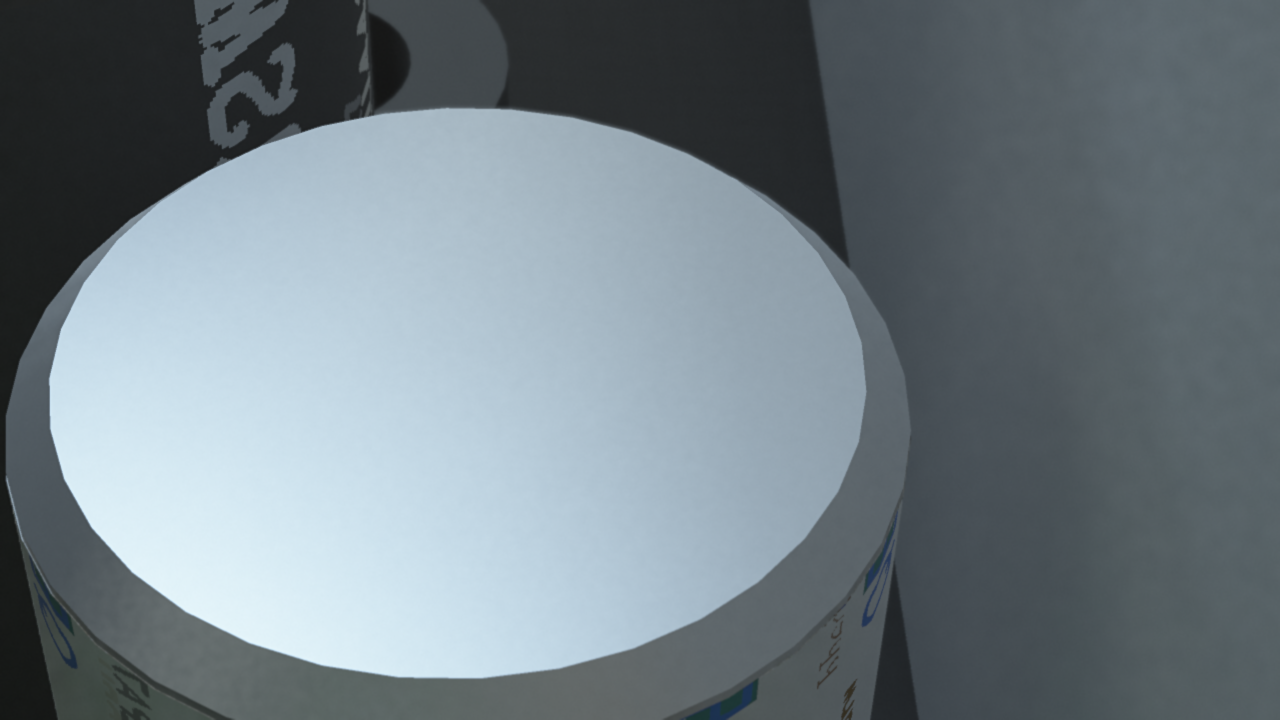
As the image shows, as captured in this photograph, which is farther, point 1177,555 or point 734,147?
point 734,147

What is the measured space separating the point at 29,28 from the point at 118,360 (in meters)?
0.041

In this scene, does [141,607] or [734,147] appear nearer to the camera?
[141,607]

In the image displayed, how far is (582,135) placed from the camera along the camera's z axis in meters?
0.224

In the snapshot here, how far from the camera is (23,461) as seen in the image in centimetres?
19.7

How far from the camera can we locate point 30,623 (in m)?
0.280

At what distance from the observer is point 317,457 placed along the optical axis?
7.67 inches

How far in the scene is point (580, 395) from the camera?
20.0 centimetres

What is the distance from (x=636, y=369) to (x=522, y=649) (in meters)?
0.031

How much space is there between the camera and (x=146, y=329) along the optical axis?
20.5 cm

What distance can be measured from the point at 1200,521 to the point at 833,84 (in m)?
0.218

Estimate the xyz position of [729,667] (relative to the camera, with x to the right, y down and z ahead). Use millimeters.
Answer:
(7, 23, 185)

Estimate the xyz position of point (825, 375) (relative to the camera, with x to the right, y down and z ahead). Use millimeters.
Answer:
(15, 1, 203)

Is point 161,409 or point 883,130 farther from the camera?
point 883,130

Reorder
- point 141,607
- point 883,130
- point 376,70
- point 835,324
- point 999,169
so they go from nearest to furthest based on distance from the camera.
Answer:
point 141,607 → point 835,324 → point 999,169 → point 883,130 → point 376,70

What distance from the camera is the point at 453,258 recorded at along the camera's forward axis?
0.212 m

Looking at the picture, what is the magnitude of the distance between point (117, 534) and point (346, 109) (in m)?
0.090

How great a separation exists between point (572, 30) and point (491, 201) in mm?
206

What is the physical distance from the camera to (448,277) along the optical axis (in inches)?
8.27

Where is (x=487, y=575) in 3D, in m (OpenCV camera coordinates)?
(-0.011, 0.016, 0.186)

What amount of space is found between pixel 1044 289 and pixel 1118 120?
3.3 cm

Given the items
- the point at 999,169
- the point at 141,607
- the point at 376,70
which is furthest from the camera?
the point at 376,70

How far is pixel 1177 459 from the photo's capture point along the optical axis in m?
0.191
